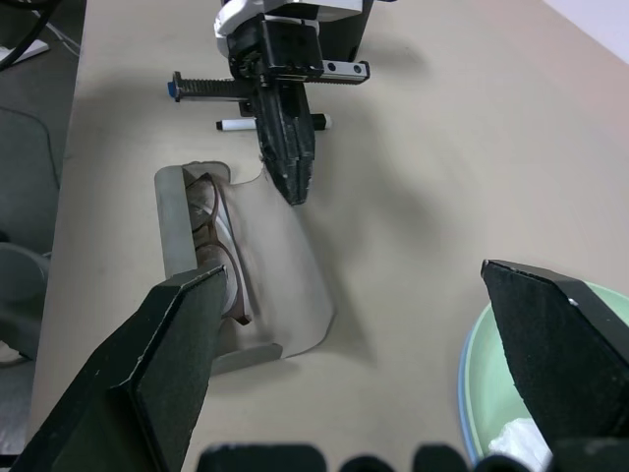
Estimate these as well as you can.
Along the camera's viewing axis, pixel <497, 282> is 96 mm out.
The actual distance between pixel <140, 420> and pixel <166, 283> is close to 31 mm.
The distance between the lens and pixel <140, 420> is 61 mm.
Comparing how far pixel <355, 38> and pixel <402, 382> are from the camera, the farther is pixel <355, 38>.
